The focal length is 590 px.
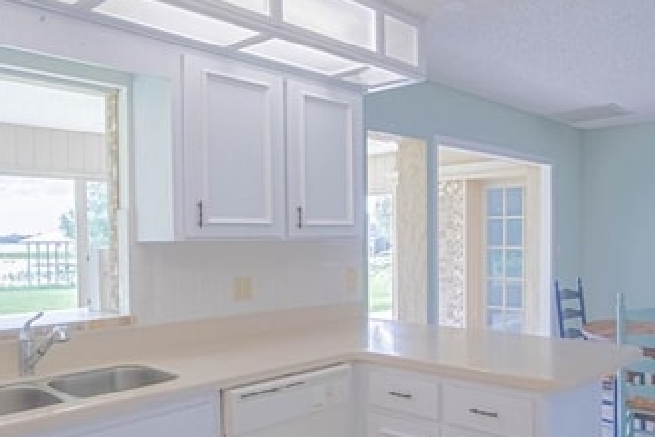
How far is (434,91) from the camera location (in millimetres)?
4135

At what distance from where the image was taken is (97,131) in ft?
14.2

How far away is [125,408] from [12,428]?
31 cm

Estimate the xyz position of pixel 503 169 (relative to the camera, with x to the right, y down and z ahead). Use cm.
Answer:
(167, -46, 575)

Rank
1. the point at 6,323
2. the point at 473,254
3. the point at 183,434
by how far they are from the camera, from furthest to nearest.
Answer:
the point at 473,254 > the point at 6,323 > the point at 183,434

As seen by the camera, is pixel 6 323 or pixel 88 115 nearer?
pixel 6 323

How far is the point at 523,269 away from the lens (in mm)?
5696

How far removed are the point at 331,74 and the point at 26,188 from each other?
2365 millimetres

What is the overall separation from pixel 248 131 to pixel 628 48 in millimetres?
2251

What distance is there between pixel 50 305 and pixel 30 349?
1.50m

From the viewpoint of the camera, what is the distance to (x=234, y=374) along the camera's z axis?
201 cm

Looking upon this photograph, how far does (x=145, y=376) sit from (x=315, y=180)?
3.88ft

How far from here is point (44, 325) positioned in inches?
83.4

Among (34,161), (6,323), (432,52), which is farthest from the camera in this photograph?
(34,161)

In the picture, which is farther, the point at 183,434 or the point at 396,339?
the point at 396,339

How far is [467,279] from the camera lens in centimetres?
605

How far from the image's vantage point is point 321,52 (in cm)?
244

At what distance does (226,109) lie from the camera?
2463mm

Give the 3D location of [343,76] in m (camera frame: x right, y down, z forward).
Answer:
(0.07, -0.66, 2.82)

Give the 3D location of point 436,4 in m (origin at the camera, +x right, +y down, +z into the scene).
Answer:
(0.48, -0.95, 2.73)

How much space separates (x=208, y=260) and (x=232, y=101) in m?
0.71

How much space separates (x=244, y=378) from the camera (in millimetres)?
2022
